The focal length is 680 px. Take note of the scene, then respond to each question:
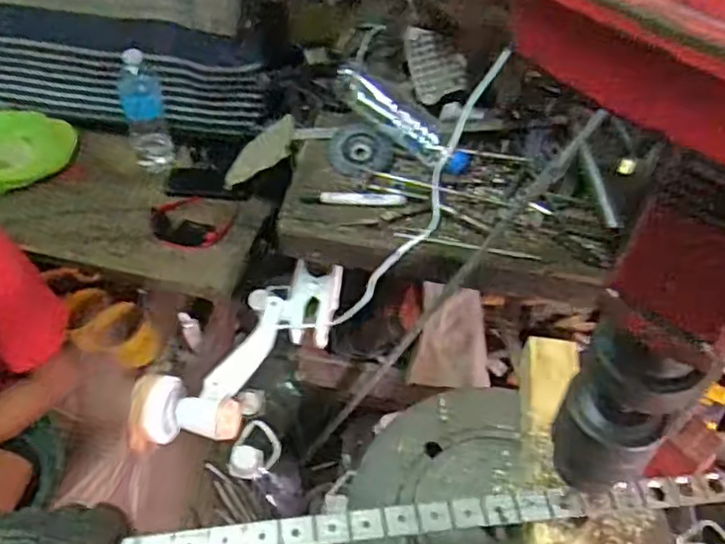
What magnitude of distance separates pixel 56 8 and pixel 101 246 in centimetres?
51.6

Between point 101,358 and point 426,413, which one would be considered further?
point 101,358

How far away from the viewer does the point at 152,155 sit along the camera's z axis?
53.01 inches

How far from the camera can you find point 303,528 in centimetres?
43.4

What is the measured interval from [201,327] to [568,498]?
97.3 centimetres

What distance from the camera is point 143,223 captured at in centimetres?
137.6

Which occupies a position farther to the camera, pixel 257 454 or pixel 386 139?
pixel 257 454

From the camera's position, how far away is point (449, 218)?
0.89m

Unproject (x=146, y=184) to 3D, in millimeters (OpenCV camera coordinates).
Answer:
(-434, -176, 1364)

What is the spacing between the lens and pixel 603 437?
372mm

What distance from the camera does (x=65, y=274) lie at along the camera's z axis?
4.589 feet

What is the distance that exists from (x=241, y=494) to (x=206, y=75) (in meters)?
0.80

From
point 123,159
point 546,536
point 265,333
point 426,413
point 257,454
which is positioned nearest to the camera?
point 546,536

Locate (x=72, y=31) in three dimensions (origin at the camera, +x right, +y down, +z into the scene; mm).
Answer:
(-625, -518, 1461)

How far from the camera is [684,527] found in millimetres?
1055

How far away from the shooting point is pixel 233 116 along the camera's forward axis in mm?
1376

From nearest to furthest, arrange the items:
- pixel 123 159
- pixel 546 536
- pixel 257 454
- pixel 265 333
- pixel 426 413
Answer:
pixel 546 536 < pixel 426 413 < pixel 265 333 < pixel 257 454 < pixel 123 159

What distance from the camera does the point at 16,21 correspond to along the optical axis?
1.42 meters

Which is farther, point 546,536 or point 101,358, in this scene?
point 101,358

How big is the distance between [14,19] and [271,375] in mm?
924

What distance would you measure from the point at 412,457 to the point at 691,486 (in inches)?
8.22

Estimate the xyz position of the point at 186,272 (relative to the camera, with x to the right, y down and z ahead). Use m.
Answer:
(-0.334, 0.001, 1.292)

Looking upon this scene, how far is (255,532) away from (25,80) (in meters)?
1.36
